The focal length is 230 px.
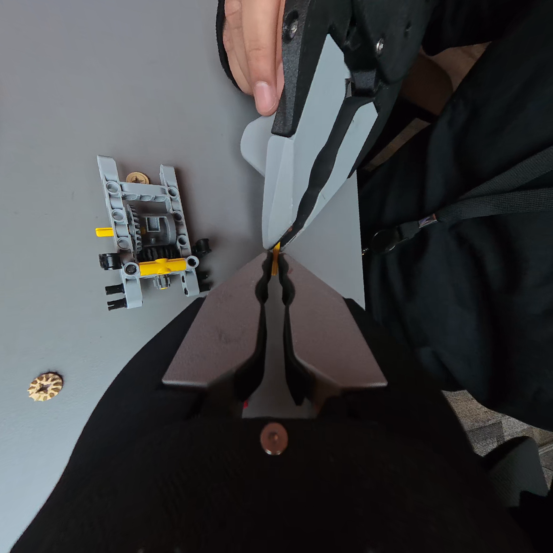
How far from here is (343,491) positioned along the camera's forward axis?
43 mm

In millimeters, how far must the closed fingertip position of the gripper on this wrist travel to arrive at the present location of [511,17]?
308

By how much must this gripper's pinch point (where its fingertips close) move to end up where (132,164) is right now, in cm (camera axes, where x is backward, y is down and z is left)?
(-0.2, -5.9, 9.5)

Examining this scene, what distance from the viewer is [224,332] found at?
8.0 cm

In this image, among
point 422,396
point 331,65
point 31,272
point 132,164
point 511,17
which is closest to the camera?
point 422,396

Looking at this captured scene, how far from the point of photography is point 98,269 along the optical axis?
0.14 meters

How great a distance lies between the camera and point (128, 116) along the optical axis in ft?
0.52

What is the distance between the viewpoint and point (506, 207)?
0.18 m

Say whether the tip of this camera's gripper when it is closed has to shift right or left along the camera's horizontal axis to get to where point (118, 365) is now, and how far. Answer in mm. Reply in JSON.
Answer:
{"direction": "left", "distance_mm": 90}

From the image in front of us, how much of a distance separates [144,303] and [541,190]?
0.930 feet

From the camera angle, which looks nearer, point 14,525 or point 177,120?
point 14,525

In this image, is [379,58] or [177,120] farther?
[177,120]

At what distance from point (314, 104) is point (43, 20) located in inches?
7.47

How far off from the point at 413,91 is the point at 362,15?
1.040 feet

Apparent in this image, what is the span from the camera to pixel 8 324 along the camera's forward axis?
4.65 inches

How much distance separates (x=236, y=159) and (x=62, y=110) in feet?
0.36

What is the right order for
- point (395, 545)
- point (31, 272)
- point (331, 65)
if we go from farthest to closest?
point (31, 272)
point (331, 65)
point (395, 545)

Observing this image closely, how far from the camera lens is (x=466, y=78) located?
0.723 feet

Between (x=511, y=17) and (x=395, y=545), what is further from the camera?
(x=511, y=17)

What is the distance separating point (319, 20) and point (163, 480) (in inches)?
5.93

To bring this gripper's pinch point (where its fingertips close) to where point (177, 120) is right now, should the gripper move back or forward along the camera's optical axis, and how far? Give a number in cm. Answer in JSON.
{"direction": "forward", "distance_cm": 1.9}

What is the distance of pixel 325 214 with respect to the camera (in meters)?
0.21

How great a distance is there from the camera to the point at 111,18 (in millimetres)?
165

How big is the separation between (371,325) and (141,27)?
25.9cm

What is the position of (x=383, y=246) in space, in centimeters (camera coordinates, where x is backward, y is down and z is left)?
(-24.2, -3.1, -11.2)

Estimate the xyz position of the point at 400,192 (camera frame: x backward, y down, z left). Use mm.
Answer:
(-256, -93, -137)

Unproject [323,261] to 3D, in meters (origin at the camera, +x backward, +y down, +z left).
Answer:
(-0.201, -0.013, -0.041)
